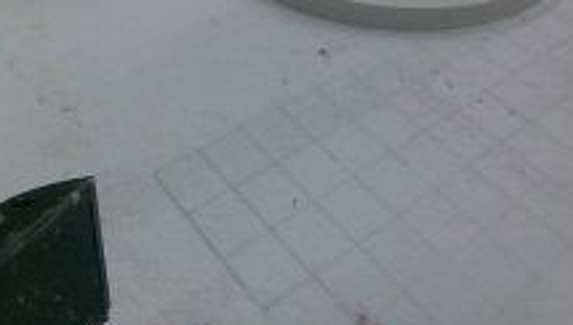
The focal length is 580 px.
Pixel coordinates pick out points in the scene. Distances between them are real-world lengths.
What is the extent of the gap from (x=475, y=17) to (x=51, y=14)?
208 mm

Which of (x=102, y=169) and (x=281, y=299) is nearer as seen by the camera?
(x=281, y=299)

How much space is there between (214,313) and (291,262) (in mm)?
30

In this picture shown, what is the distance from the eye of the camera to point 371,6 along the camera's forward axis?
0.903ft

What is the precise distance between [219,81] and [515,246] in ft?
0.458

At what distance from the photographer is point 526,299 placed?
18.2 cm

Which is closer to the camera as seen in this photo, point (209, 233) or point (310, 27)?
point (209, 233)

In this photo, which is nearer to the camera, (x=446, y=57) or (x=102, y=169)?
(x=102, y=169)

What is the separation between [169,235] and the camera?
0.201 m

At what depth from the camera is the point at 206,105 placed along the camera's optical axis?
0.245 metres

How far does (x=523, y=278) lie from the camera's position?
7.38 inches

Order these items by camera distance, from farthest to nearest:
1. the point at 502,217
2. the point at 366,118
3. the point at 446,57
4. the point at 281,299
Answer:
the point at 446,57 > the point at 366,118 > the point at 502,217 > the point at 281,299

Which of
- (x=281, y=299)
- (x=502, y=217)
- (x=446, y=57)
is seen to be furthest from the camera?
(x=446, y=57)

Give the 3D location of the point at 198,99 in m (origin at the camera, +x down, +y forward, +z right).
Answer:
(-0.027, 0.248, -0.037)

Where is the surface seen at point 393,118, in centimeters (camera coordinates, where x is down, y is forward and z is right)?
(-1.8, 23.8, 4.5)

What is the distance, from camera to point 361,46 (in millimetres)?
272

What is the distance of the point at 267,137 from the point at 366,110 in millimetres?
44

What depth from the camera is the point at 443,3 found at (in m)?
0.275

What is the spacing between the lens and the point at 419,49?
269mm

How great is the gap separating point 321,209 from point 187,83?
88mm

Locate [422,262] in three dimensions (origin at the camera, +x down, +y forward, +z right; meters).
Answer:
(0.034, 0.192, 0.046)

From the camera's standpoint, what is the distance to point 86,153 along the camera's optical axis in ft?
0.745
